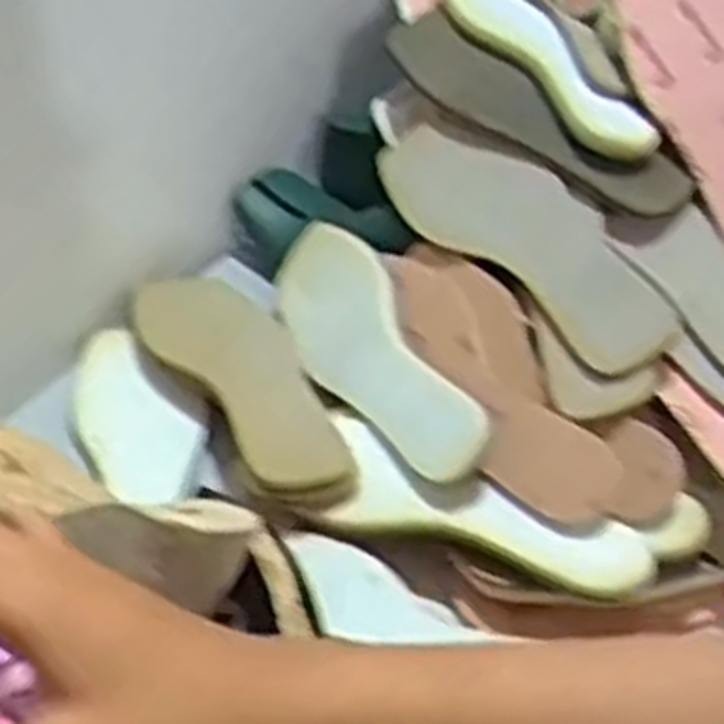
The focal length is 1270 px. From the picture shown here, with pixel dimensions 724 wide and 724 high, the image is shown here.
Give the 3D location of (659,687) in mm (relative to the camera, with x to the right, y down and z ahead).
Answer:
(90, 99, 385)

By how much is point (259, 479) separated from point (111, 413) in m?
0.189

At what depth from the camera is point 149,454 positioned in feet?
2.920

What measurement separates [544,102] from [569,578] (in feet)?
1.007

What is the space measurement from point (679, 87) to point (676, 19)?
0.133ft

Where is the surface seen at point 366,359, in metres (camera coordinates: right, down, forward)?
(0.003, -0.002, 0.788)

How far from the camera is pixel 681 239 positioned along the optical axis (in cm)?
75.7

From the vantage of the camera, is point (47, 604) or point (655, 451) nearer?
point (47, 604)

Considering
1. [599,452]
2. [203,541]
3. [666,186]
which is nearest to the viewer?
[203,541]

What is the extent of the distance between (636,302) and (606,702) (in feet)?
1.321

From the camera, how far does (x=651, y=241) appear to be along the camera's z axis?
2.485 ft

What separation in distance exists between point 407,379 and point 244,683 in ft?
1.396

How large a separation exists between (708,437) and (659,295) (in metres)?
0.090

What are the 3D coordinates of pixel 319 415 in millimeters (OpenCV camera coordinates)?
(-26, 33, 785)

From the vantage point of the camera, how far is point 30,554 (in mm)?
360

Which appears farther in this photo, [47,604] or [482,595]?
[482,595]

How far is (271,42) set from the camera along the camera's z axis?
3.073 ft

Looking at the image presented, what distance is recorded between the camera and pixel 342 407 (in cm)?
78.6

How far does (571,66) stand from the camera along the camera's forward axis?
0.815m

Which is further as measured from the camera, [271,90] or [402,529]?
[271,90]

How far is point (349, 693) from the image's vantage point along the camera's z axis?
35.6cm

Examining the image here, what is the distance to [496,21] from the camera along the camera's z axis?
84.7 centimetres

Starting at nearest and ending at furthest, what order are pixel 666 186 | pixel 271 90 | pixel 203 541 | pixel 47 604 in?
pixel 47 604, pixel 203 541, pixel 666 186, pixel 271 90
